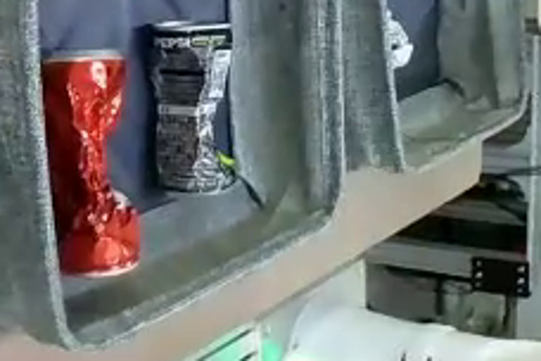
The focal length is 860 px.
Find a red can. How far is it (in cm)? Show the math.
Position in the image: (79, 81)
Opposite edges: (81, 54), (101, 274)
Span in pixels = √((101 - 81)² + (274 - 54)²) = 221 px
Real span ≈ 12.1 cm
Distance = focal length × real span / span in pixels = 860 × 12.1 / 221 = 47.1 cm
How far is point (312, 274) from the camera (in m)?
0.775
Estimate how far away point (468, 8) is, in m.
0.899
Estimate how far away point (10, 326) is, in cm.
45.1
